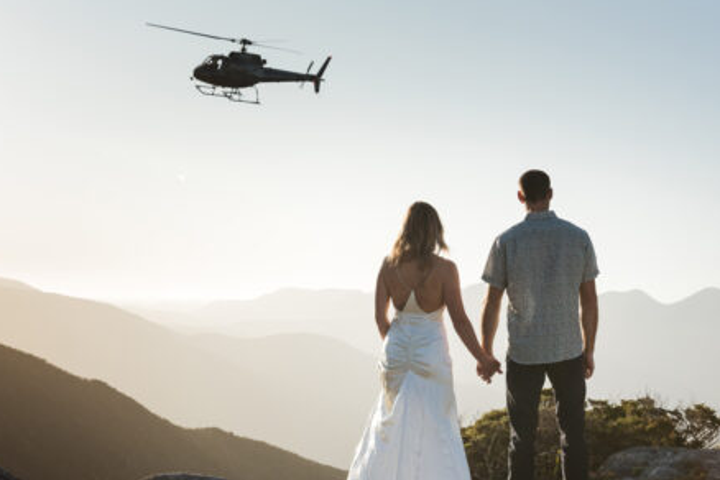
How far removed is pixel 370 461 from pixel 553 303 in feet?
8.31

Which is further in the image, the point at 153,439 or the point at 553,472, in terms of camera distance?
the point at 153,439

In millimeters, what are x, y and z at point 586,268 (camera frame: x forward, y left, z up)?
(7290, -2272, -294)

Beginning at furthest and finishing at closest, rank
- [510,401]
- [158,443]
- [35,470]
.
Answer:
[158,443] → [35,470] → [510,401]

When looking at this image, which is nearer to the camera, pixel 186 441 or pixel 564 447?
pixel 564 447

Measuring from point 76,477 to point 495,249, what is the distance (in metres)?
52.3

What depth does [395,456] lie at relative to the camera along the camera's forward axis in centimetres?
761

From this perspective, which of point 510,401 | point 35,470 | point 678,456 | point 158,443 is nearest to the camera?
point 510,401

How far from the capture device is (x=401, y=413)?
765cm

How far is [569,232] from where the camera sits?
7201 mm

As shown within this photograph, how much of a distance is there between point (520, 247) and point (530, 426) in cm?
180

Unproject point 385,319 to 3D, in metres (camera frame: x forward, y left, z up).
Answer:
(7.98, -0.28, -0.88)

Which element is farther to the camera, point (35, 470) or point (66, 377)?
point (66, 377)

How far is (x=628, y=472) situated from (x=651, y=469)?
1.34 feet

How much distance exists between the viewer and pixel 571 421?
23.6 ft

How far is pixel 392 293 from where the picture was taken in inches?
304

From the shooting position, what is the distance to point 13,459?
1986 inches

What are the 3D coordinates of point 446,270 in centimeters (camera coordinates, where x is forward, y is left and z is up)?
(754, -90, -32)

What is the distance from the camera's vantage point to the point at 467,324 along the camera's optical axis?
7.45 metres

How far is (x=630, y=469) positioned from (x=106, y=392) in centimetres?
5880

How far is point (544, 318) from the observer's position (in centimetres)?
713

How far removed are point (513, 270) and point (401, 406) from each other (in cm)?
185

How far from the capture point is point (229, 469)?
206 ft
